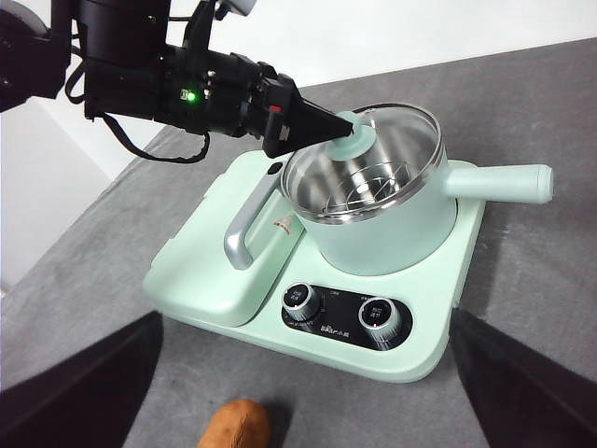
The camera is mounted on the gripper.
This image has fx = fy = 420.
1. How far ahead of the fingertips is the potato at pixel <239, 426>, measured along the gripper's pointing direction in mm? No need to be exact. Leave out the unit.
176
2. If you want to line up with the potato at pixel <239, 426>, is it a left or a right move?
left
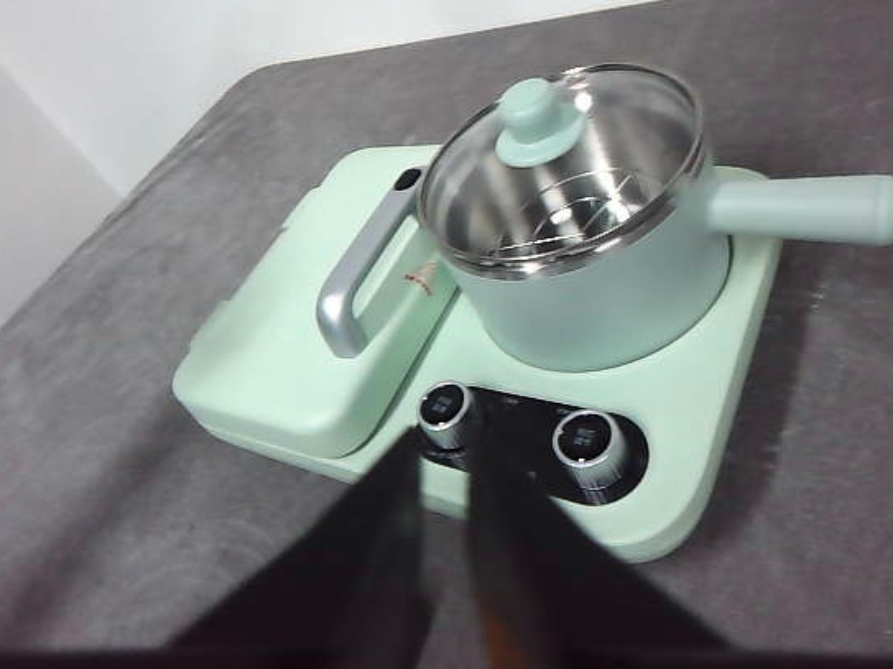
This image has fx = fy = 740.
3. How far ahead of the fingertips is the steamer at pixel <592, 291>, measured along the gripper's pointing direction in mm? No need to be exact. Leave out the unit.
232
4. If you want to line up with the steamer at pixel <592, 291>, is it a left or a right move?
right
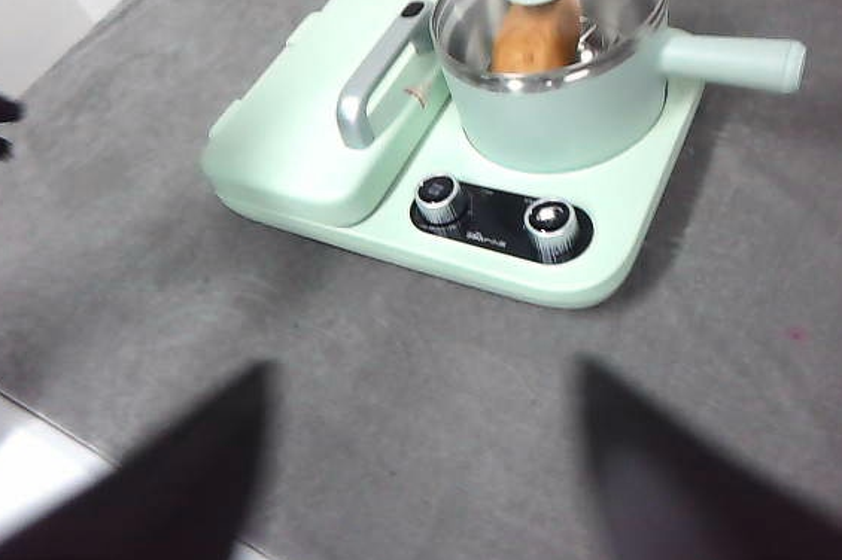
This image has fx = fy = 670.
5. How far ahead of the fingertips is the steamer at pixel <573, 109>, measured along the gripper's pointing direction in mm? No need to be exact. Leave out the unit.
323
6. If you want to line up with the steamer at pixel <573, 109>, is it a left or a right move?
right
